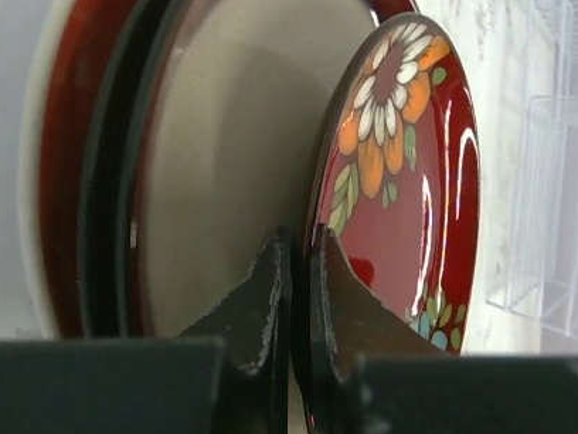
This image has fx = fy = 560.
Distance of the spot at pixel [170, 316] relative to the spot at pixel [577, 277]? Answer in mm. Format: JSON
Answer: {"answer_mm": 853}
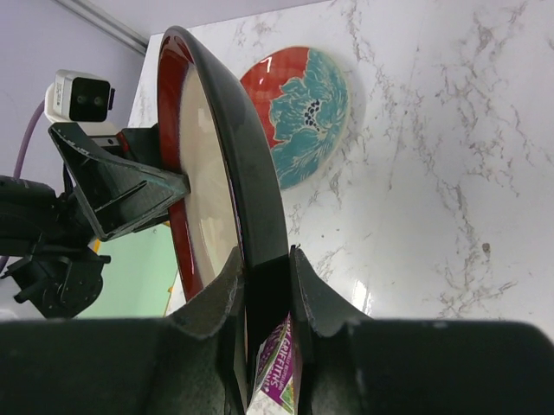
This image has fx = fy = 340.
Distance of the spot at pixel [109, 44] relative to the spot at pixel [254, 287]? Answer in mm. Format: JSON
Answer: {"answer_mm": 811}
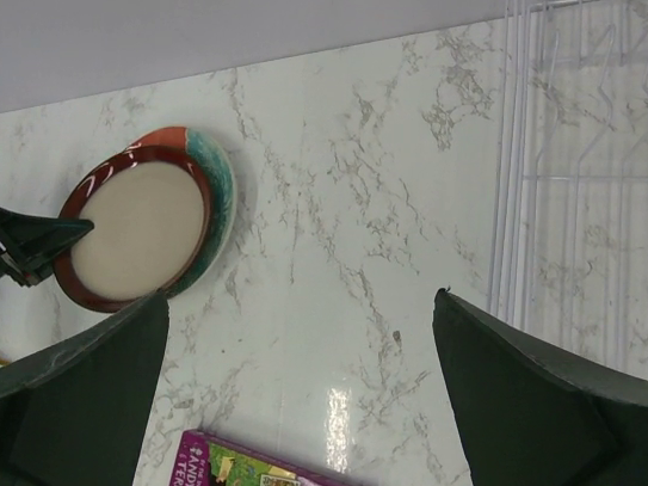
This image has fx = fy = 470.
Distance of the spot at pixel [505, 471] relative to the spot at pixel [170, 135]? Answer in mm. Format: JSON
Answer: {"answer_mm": 540}
